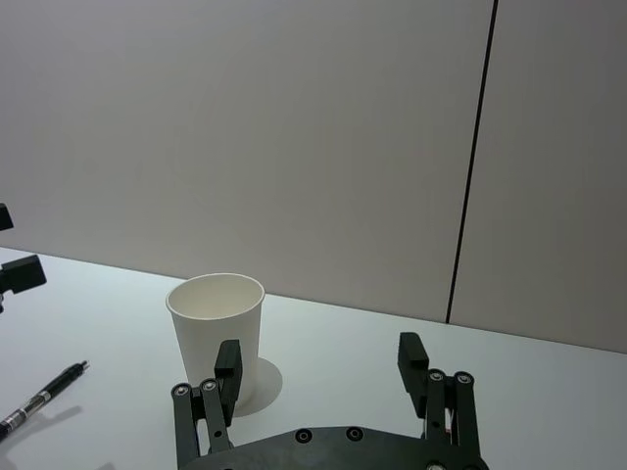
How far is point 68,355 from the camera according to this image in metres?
0.44

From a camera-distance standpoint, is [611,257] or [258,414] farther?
[611,257]

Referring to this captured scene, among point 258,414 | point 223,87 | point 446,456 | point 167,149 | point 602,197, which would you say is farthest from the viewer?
point 167,149

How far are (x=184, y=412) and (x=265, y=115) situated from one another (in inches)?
16.89

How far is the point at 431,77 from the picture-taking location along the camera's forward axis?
0.43 m

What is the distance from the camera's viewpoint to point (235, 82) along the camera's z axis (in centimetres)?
49.5

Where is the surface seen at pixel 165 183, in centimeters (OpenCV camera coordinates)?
(-22.1, -7.8, 58.0)

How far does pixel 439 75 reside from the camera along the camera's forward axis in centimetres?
42.4

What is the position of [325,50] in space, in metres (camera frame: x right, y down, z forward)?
(0.016, -0.217, 0.450)

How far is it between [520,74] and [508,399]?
13.29 inches

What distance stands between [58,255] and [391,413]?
2.119ft

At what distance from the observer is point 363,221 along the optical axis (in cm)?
50.7

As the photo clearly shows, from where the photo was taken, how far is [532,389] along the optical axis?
407 mm

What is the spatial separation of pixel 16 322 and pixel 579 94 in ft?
2.37

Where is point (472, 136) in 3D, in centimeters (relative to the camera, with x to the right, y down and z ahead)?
(18.2, -11.2, 43.4)

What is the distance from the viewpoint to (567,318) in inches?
18.56

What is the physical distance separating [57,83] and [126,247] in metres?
0.27

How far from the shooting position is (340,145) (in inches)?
18.99

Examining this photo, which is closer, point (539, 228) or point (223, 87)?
point (539, 228)

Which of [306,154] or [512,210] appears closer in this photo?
[512,210]

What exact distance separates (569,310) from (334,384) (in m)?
0.30

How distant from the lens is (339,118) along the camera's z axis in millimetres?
472

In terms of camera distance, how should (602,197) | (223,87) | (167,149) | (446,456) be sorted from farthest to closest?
1. (167,149)
2. (223,87)
3. (602,197)
4. (446,456)
